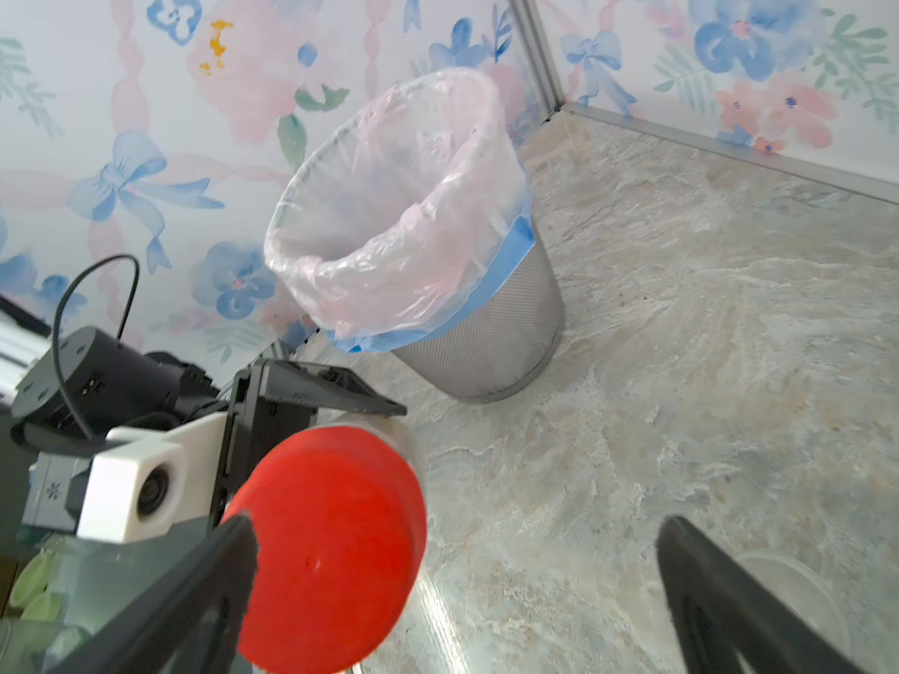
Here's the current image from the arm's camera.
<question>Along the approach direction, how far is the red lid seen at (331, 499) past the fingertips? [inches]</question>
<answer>1.2 in</answer>
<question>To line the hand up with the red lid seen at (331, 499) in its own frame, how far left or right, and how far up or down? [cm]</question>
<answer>left: 4.3 cm, down: 2.7 cm</answer>
